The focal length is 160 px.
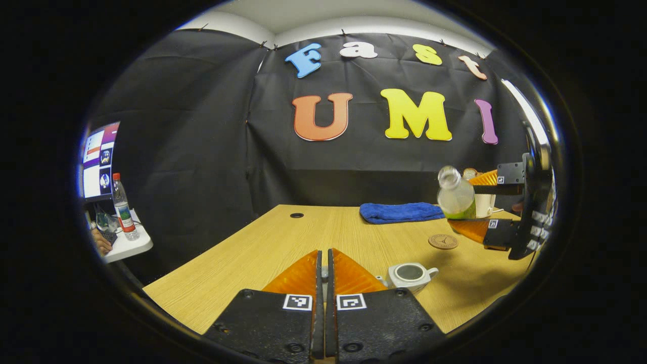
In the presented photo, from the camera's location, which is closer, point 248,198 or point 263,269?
point 263,269

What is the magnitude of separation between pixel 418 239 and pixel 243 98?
1.10 meters

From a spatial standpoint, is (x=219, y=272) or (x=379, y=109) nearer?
(x=219, y=272)

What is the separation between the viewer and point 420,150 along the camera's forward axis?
0.61m

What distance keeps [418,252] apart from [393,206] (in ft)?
1.04

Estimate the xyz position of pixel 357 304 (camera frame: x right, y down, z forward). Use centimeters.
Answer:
(1.7, 6.9, 6.0)

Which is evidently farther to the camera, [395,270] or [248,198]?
[248,198]

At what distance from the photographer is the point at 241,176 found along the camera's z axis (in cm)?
77.8

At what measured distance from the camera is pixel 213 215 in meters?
0.64

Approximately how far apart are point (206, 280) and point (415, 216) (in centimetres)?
62.3

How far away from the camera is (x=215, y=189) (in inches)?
25.86

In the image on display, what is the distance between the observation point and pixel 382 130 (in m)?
0.66

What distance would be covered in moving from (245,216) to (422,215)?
2.755 feet

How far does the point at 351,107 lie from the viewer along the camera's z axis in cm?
69.6

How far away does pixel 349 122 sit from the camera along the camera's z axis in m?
0.70

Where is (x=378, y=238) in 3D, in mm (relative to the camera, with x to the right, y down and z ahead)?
(149, 164, 402)

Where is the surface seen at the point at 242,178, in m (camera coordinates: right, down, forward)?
(-0.432, -0.041, 0.786)

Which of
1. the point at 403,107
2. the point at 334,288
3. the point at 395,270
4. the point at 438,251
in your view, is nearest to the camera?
the point at 334,288

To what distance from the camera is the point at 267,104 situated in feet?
2.52

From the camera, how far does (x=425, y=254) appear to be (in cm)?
28.4

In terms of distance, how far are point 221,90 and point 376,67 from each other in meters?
0.85

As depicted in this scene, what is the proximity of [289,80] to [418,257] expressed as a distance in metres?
1.09

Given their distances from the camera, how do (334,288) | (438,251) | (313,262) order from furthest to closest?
(438,251) > (313,262) > (334,288)
